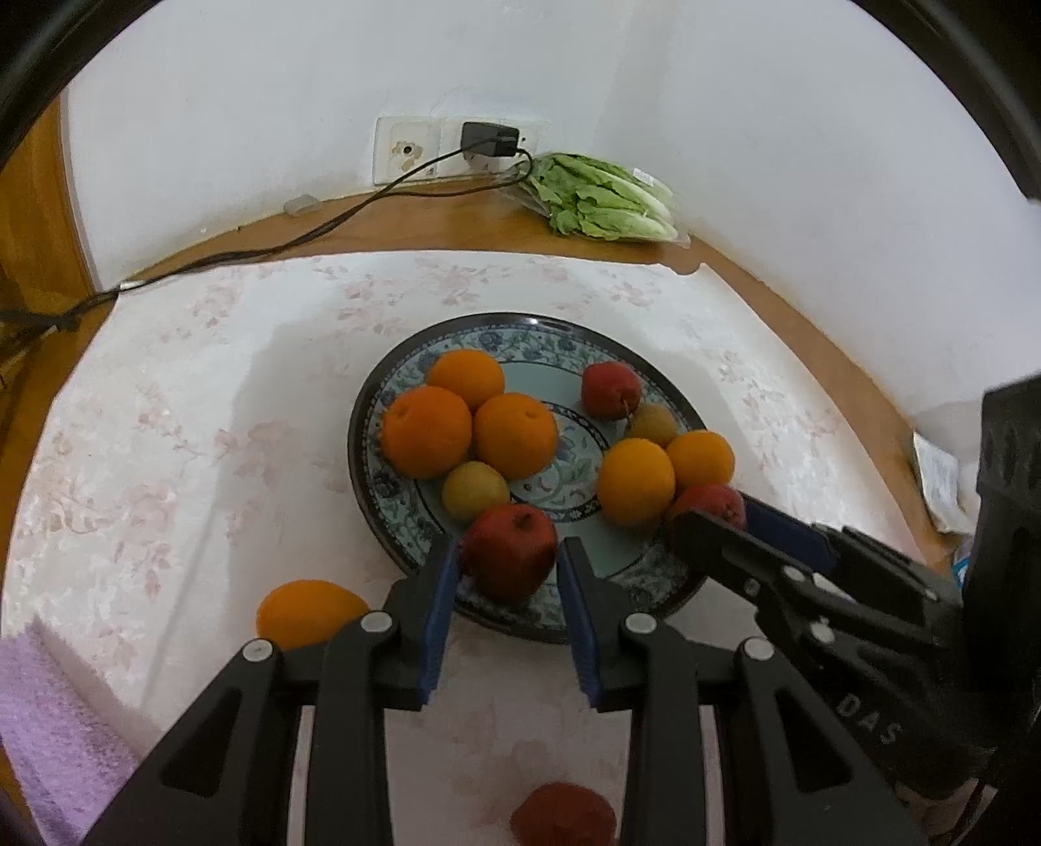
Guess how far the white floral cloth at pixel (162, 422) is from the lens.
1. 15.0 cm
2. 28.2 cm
1
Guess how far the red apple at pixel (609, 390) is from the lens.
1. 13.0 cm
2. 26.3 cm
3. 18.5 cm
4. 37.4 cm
3
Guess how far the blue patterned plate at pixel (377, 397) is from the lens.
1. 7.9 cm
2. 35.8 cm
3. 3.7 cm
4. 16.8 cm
4
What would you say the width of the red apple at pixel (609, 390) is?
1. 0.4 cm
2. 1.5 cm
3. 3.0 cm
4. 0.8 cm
3
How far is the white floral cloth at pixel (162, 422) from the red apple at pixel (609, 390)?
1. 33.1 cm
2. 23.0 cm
2
